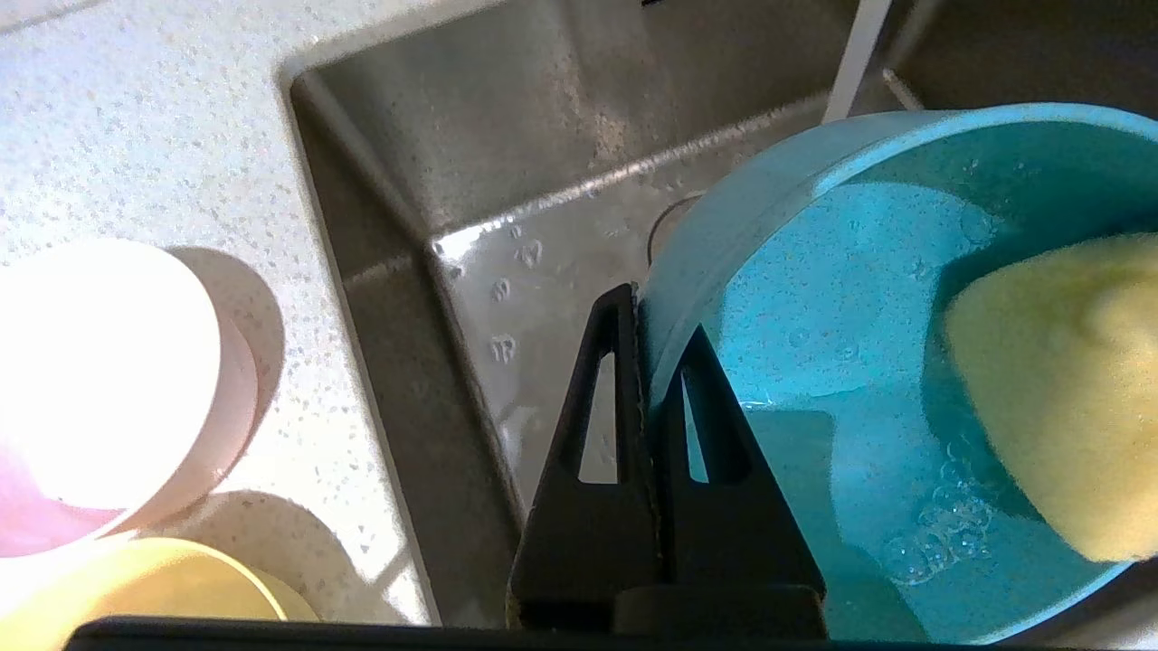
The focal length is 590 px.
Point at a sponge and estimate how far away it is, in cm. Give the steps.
Location: (1051, 324)
Edges: (1051, 251), (1051, 525)
Apparent size = 525 - 251 = 274 px
Actual size ≈ 6.2 cm
Depth = focal length * actual size / apparent size = 590 * 6.2 / 274 = 13.4 cm
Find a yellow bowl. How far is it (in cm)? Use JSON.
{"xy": [163, 577], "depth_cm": 21.5}
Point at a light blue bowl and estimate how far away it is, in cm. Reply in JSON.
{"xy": [906, 200], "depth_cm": 14.4}
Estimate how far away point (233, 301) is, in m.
0.30
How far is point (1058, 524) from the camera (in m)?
0.13
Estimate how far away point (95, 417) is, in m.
0.28
